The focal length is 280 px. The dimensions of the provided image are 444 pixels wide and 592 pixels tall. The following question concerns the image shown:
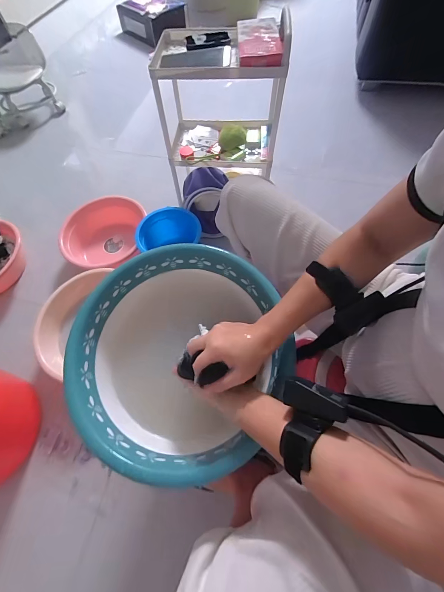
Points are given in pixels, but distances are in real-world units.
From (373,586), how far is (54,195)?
2.08 m

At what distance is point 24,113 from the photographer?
129.1cm

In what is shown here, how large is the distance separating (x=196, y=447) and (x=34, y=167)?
1822mm

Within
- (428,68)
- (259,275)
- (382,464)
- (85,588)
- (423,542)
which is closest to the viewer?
(423,542)

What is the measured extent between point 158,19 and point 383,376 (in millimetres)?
2350

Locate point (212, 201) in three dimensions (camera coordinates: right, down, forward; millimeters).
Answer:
(-38, -350, 961)

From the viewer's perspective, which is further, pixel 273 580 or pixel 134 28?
pixel 134 28

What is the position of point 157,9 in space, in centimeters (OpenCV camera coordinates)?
(-46.1, -205.7, 167.6)

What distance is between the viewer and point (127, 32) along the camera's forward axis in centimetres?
171.9

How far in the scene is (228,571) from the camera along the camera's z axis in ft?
1.16

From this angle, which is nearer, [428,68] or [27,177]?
[428,68]

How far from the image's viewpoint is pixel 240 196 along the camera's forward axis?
54.1cm

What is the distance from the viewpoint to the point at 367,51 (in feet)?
4.09

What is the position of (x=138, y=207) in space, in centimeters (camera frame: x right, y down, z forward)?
(-31.6, -34.1, 98.1)

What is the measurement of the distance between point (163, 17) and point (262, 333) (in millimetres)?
2314

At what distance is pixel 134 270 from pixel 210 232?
50.9 cm

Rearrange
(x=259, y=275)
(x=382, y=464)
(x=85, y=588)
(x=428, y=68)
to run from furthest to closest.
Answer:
1. (x=428, y=68)
2. (x=85, y=588)
3. (x=259, y=275)
4. (x=382, y=464)

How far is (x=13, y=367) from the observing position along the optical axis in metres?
0.81

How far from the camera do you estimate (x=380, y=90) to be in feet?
4.51

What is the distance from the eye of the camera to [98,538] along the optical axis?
69.8cm

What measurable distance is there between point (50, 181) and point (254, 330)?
1.84 metres

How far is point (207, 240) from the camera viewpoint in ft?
3.25

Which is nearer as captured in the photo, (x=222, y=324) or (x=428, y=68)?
(x=222, y=324)
